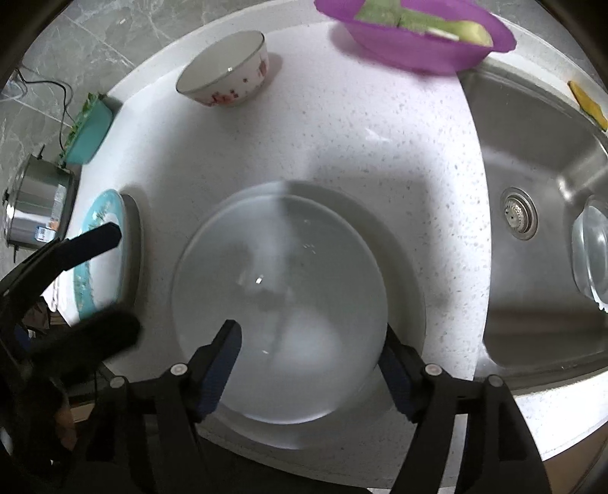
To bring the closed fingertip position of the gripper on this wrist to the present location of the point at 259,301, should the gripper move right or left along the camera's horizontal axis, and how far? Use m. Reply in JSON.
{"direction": "left", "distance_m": 0.027}

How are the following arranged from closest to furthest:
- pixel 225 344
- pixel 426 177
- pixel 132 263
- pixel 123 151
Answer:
pixel 225 344
pixel 426 177
pixel 132 263
pixel 123 151

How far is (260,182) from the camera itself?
188 mm

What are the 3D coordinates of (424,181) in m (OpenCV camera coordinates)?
(0.091, -0.061, 0.152)

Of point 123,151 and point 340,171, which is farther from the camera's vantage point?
point 123,151

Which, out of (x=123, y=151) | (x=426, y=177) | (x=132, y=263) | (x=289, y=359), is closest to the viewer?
(x=289, y=359)

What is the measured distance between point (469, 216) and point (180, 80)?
31.6 centimetres

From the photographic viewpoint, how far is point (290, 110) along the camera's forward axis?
0.191 metres

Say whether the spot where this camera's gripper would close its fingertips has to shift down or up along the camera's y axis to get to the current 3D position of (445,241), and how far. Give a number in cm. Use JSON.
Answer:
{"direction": "up", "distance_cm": 5.2}

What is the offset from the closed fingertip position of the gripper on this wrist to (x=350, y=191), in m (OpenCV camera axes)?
(0.034, -0.089, 0.037)

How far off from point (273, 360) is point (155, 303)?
0.539ft

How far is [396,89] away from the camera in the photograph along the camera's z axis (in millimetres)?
165

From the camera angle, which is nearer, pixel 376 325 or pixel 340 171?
pixel 376 325

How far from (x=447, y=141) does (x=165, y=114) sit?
37.3 cm

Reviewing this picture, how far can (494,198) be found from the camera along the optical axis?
0.444ft

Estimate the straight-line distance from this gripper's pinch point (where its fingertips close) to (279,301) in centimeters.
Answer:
2.1

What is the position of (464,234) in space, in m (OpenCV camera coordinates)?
(0.117, -0.020, 0.140)

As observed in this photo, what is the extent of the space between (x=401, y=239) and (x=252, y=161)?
0.473ft

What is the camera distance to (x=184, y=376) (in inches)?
2.68

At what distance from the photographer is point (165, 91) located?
0.275 metres

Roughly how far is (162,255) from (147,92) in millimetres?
402

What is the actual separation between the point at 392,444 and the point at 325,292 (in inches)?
5.63

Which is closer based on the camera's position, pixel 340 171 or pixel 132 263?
pixel 340 171

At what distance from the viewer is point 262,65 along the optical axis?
6.56 inches

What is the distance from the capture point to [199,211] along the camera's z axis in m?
0.203

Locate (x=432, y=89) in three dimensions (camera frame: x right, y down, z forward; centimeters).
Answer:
(12.6, -17.0, 15.5)

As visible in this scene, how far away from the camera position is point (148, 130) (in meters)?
0.263
